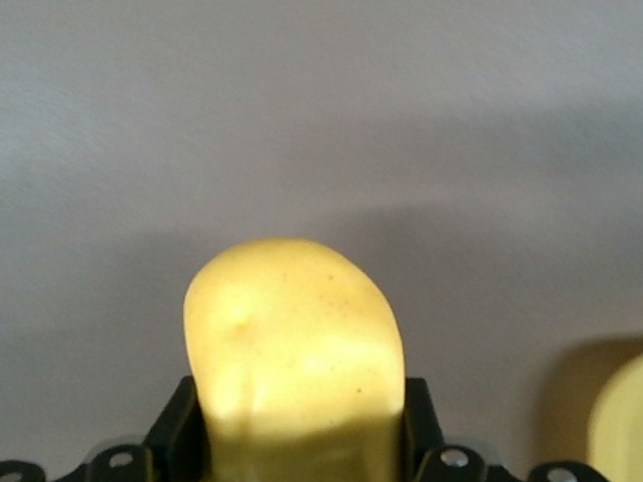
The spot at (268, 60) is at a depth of 24 cm.
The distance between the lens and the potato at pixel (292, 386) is 14 cm.
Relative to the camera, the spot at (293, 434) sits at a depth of 14 cm.
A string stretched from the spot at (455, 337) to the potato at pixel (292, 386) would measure 14 cm.
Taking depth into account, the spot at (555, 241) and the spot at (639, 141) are 6 cm apart.
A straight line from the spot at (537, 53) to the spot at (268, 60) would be 11 cm long.
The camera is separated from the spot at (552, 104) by 24 cm.
